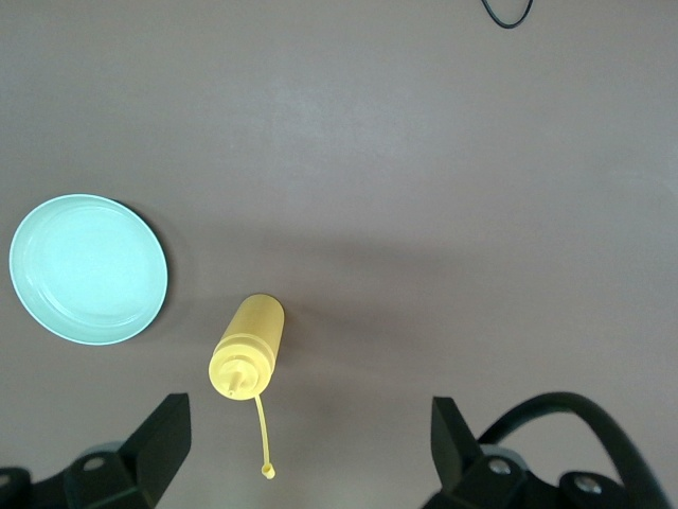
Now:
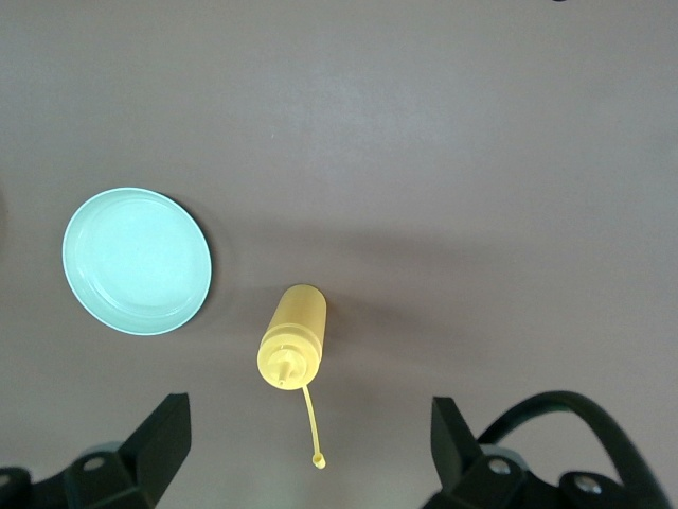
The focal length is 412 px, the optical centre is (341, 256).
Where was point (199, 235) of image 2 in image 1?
[155, 244]
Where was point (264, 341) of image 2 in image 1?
[216, 351]
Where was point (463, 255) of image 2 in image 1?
[418, 266]
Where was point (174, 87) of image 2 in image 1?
[131, 94]
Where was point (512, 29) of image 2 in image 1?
[464, 51]
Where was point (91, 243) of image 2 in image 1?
[41, 250]
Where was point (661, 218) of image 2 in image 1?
[601, 234]
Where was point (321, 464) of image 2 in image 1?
[270, 475]
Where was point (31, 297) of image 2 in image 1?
out of view
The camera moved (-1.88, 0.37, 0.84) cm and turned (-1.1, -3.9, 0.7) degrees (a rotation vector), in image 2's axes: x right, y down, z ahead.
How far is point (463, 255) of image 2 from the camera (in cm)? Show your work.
Same point in image 1: (418, 266)
Lens distortion: small
With the camera's turn undone = (418, 266) rotated by (1.1, 3.9, -0.7) degrees = (447, 257)
Disparity in x = 447 - 463 = -16 px
Pixels from centre = 447 - 341 = 106 px
Depth = (focal length * move right - pixels from centre * move ahead) / disparity = (412 * (-1.88) - 106 * 0.84) / (-16) = (-774.56 - 89.04) / (-16) = -863.6 / (-16) = 54.0 cm
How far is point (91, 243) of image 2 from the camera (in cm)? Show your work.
Same point in image 1: (41, 250)
Lens distortion: small
With the camera's turn undone = (41, 250) rotated by (1.1, 3.9, -0.7) degrees = (82, 246)
Disparity in x = 82 - 91 = -9 px, too small to triangulate
Depth ~ 54.6 cm
